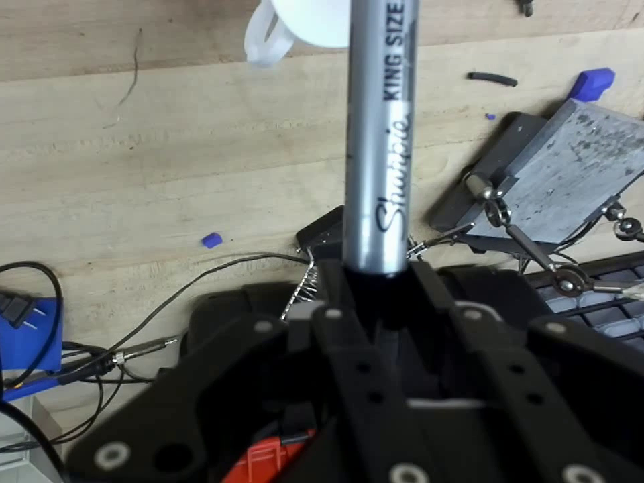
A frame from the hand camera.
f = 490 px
**Question:** How far back is the surface at column 630, row 111 relative to the surface at column 125, row 133, as seen by the camera?
a) 34.9 centimetres
b) 10.2 centimetres
c) 15.4 centimetres
d) 23.2 centimetres
**Answer:** c)

**Question:** Which lies at the greater depth: the mug @ column 316, row 20 or the surface at column 232, row 31?
a) the mug @ column 316, row 20
b) the surface at column 232, row 31
**Answer:** b)

**Question:** what depth is the surface at column 616, row 331 at
a) 65.6 centimetres
b) 45.8 centimetres
**Answer:** a)

**Question:** Quick sanity check: the surface at column 642, row 28 more than 60 centimetres out from the camera?
a) Yes
b) No
**Answer:** b)

**Question:** Quick one: depth of the surface at column 472, row 325?
a) 12.5 centimetres
b) 6.1 centimetres
**Answer:** a)

**Question:** Let me know the depth of the surface at column 464, row 92.
a) 24.2 centimetres
b) 38.7 centimetres
**Answer:** b)

**Question:** Estimate, in the real 3D scene, the distance from the mug @ column 316, row 20 to the surface at column 125, row 133.
a) 26.6 centimetres
b) 16.5 centimetres
c) 42.9 centimetres
**Answer:** b)

**Question:** what's the real distance the surface at column 472, row 325 to the surface at column 464, row 92
a) 15.3 centimetres
b) 59.9 centimetres
c) 30.3 centimetres
d) 118.6 centimetres
**Answer:** c)

